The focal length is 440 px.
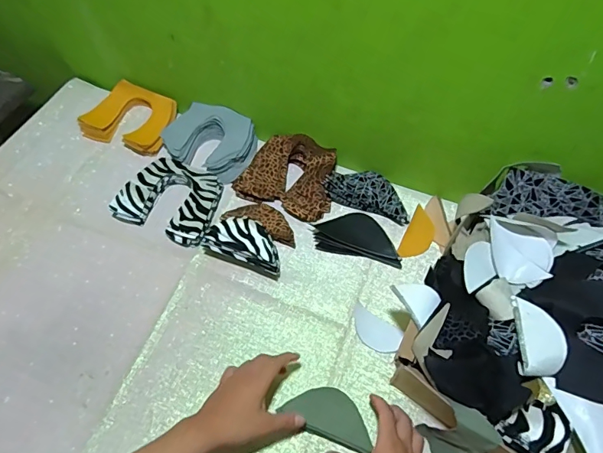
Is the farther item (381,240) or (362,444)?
(381,240)

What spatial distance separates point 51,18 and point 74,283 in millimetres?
484

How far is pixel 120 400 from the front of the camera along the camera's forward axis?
1.888ft

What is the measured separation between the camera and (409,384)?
1.815 feet

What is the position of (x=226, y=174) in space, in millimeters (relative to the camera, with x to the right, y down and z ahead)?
(-130, -90, 756)

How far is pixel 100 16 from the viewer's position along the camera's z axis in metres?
0.732

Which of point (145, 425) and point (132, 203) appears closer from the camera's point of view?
point (145, 425)

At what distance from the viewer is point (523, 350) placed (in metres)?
0.491

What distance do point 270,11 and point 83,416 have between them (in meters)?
0.585

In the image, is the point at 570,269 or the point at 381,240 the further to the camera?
the point at 381,240

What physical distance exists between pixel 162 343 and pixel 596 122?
631 mm

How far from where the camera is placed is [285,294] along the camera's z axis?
65.5 cm

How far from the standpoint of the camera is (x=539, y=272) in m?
0.541

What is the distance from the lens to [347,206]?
2.437ft

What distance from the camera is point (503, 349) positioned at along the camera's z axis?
509 mm

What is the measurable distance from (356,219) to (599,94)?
1.183 ft

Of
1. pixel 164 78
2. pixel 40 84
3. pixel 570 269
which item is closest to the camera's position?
pixel 570 269

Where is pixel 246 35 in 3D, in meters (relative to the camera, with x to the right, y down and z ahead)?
(-0.080, -0.279, 0.640)

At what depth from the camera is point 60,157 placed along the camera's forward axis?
785 mm

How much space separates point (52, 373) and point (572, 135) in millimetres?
750

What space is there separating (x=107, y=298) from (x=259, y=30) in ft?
1.469

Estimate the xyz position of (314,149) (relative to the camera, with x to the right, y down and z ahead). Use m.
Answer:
(0.024, -0.134, 0.762)

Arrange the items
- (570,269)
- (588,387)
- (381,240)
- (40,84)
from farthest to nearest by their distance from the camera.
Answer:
(40,84) → (381,240) → (570,269) → (588,387)
